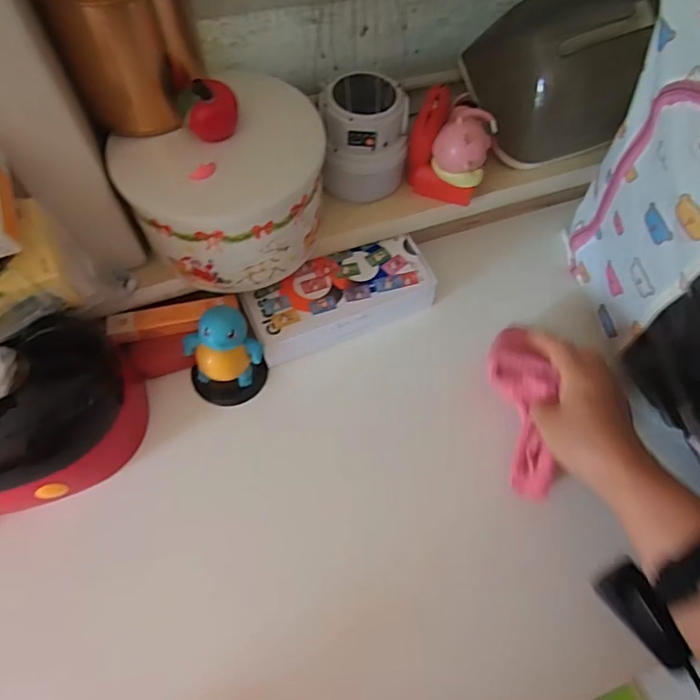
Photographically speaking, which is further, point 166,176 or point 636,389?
point 636,389

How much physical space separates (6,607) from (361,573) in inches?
11.66

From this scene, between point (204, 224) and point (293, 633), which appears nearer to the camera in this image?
point (204, 224)

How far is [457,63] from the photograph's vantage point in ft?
1.728

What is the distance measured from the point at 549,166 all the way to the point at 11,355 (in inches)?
20.14

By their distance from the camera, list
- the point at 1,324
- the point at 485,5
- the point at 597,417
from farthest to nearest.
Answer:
the point at 485,5, the point at 597,417, the point at 1,324

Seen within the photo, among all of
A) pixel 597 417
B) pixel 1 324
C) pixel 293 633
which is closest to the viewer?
pixel 1 324

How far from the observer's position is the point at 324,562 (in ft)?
1.597

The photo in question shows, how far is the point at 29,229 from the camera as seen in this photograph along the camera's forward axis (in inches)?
13.30

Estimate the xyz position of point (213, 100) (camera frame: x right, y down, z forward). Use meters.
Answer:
(-0.100, -0.183, 0.372)

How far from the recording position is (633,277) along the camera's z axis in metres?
0.428

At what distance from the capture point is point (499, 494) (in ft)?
1.609

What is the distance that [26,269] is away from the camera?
32.6 centimetres

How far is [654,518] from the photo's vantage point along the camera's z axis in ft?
1.074

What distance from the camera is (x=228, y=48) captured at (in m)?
0.466

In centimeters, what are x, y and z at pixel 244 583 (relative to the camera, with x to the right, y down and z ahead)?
(-9.6, 21.4, 46.4)

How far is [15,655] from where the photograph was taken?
394mm

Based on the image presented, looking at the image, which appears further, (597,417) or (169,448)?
(169,448)

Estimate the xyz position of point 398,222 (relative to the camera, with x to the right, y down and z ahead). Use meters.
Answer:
(0.051, -0.133, 0.531)

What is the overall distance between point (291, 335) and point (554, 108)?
0.323 meters

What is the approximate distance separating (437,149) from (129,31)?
10.30 inches

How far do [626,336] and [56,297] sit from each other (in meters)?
0.467

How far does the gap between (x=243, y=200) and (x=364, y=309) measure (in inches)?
6.42
